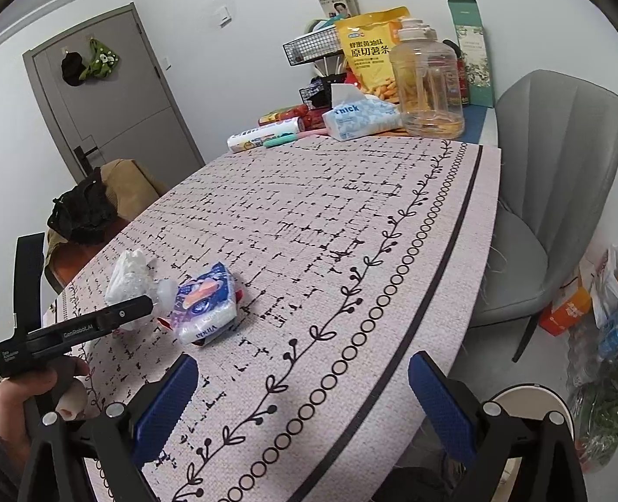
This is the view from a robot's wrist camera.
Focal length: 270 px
- How far is the spot at pixel (x=344, y=379) from where the picture was taken?
- 5.9 inches
- How far is the spot at pixel (x=142, y=194) from where the picture was taken?
- 28.0 inches
- How far is the spot at pixel (x=236, y=440) from where the picture was taken?
- 5.2 inches
- How far is the spot at pixel (x=446, y=236) from where the picture was taken?
- 8.7 inches
